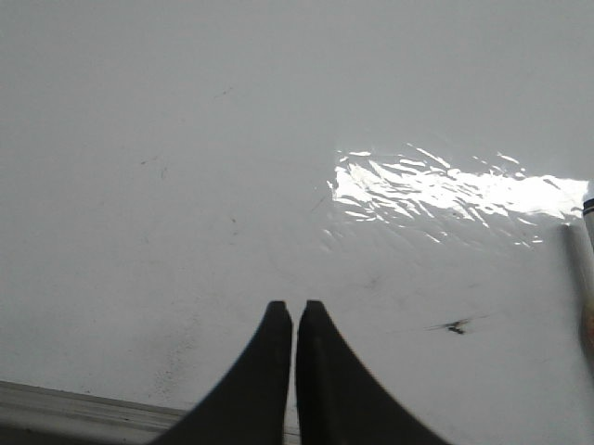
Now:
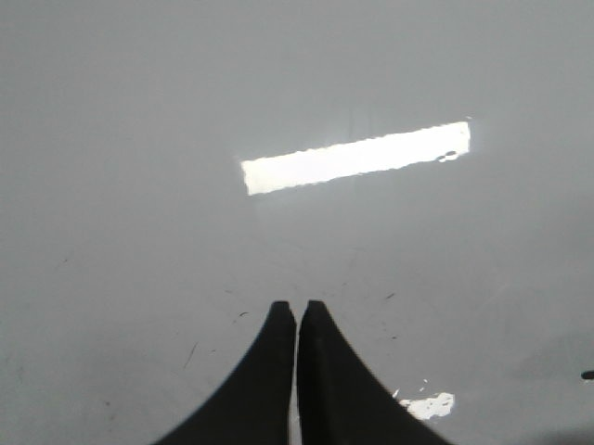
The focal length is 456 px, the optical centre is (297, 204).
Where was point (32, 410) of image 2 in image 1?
[165, 202]
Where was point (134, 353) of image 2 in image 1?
[266, 184]
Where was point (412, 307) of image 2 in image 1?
[564, 224]
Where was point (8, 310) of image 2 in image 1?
[164, 116]
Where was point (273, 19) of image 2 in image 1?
out of view
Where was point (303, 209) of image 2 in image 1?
[459, 106]
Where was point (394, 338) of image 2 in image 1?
[538, 248]
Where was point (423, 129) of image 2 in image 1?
out of view
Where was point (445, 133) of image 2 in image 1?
out of view
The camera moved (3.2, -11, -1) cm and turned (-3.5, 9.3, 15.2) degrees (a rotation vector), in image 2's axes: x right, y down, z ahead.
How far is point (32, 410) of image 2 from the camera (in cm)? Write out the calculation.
Match in image 1: (165, 202)
Lens distortion: small
Corrected for the turn = (165, 202) rotated by (3.5, -9.3, -15.2) degrees = (82, 220)
Disparity in y = 220 - 410 = -190 px
Pixels from centre = 220 - 204 = 16 px
Depth = (focal length * move down - pixels from centre * move ahead) / disparity = (456 * (-11) - 16 * (-1)) / (-190) = (-5016 - (-16)) / (-190) = -5000 / (-190) = 26.3 cm
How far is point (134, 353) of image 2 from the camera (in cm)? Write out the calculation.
Match in image 1: (266, 184)
Lens distortion: small
Corrected for the turn = (266, 184) rotated by (3.5, -9.3, -15.2) degrees = (183, 174)
Disparity in y = 174 - 353 = -179 px
Pixels from centre = 174 - 204 = -30 px
Depth = (focal length * move down - pixels from centre * move ahead) / disparity = (456 * (-11) - (-30) * (-1)) / (-179) = (-5016 - 30) / (-179) = -5046 / (-179) = 28.2 cm
